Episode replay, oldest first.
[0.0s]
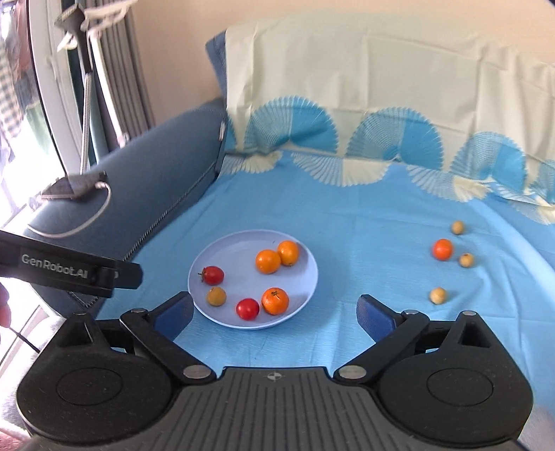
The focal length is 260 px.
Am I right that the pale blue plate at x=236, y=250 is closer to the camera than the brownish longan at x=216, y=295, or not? No
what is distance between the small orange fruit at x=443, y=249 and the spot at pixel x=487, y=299 11.7 cm
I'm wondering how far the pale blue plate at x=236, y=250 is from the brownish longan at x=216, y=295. 9.9 cm
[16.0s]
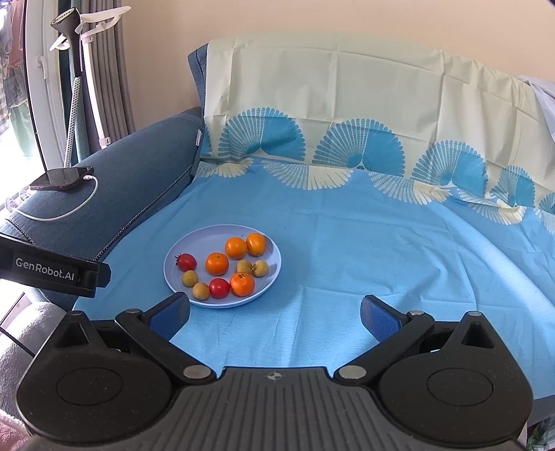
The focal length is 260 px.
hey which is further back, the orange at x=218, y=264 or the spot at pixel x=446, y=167 The spot at pixel x=446, y=167
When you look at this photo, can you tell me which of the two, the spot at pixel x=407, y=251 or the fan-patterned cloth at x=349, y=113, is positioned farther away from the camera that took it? The fan-patterned cloth at x=349, y=113
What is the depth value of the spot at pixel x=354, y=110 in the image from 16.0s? 64.6 cm
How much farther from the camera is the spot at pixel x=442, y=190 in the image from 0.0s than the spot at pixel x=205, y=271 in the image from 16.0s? 12.3 cm
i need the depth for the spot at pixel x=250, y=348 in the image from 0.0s 30.2 cm
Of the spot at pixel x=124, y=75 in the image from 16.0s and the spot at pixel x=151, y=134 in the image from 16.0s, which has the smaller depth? The spot at pixel x=151, y=134 in the image from 16.0s
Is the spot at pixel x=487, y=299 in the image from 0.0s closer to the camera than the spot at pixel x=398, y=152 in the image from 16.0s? Yes
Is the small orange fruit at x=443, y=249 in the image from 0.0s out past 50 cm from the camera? No
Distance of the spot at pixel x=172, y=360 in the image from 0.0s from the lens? 6.0 cm
